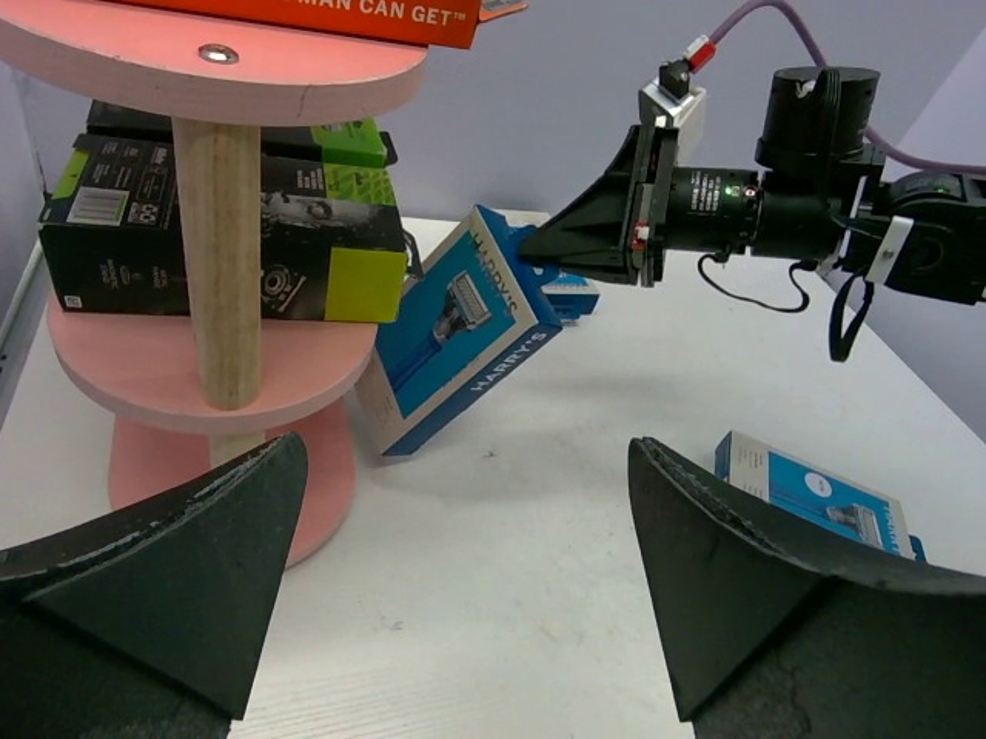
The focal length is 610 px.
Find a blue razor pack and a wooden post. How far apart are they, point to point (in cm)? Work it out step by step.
Blue razor pack: at (478, 316), depth ≈ 43.9 cm
Wooden post: at (217, 154), depth ≈ 21.2 cm
Gap across the image ≈ 9.5 cm
Depth gap = 43.9 - 21.2 = 22.7 cm
Total distance = √(gap across the image² + depth gap²) = √(9.5² + 22.7²) = 24.6 cm
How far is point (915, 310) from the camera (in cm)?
94.3
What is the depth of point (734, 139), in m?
0.880
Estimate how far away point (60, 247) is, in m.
0.294
